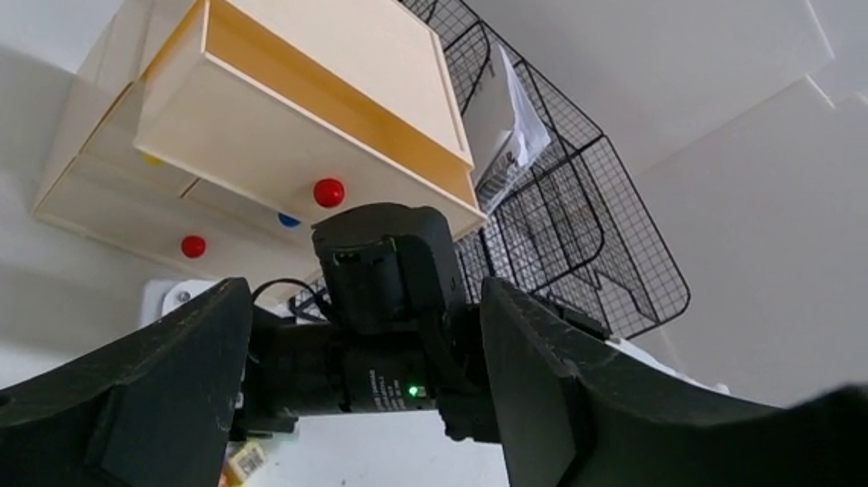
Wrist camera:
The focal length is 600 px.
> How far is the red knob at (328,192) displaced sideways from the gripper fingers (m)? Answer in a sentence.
It comes to 0.03 m left.
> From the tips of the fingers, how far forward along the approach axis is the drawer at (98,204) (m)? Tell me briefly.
0.20 m more.
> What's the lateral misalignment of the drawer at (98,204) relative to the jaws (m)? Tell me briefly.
Something like 0.20 m left.
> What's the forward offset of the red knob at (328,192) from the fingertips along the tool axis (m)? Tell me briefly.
0.16 m from the fingertips.
